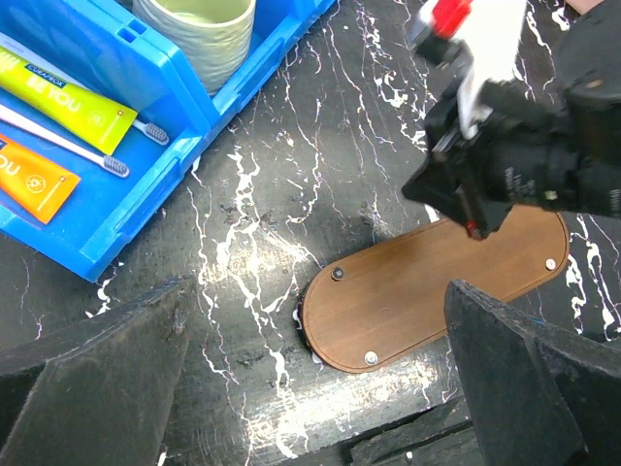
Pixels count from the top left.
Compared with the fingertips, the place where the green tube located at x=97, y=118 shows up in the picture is higher.
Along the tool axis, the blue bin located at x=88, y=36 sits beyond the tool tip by 0.23 meters.
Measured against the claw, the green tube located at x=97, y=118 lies left.
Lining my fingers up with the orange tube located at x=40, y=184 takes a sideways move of 0.23 meters left.
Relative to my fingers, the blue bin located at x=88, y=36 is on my left.
